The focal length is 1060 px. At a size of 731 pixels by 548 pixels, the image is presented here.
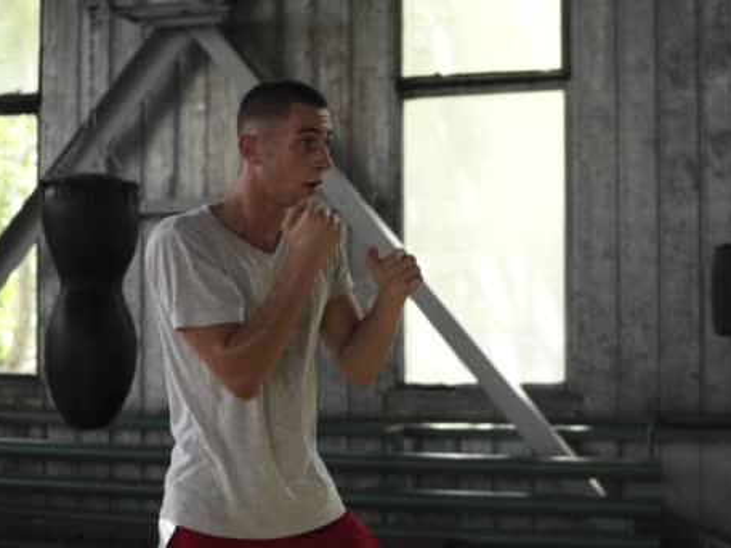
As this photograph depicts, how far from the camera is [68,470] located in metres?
5.60

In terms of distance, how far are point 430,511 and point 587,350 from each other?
3.38ft

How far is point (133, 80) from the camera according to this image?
5209 millimetres

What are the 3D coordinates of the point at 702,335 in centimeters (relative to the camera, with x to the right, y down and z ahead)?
(151, 28, 469)

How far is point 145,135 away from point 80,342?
210cm

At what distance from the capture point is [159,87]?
546 cm

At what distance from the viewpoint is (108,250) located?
3.63 meters

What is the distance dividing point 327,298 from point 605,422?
2.90 meters

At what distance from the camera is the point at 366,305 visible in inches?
201

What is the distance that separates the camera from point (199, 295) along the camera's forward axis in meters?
1.84

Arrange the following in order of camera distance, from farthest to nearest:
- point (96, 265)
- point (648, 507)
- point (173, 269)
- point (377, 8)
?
point (377, 8), point (648, 507), point (96, 265), point (173, 269)

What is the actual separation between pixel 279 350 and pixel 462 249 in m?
3.25

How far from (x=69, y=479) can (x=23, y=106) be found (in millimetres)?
1991

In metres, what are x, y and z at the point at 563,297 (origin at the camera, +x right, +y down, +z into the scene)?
(0.92, 0.11, 4.88)

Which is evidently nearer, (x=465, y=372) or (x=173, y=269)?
(x=173, y=269)

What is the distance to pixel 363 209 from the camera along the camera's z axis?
4.58 m

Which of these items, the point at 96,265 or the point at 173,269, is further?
the point at 96,265

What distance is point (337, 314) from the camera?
7.39ft

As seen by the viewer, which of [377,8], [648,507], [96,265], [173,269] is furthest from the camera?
[377,8]

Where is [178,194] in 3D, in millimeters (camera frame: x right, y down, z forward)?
(-946, -402, 5394)

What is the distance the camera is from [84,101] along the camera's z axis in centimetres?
558

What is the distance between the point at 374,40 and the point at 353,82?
0.22 metres
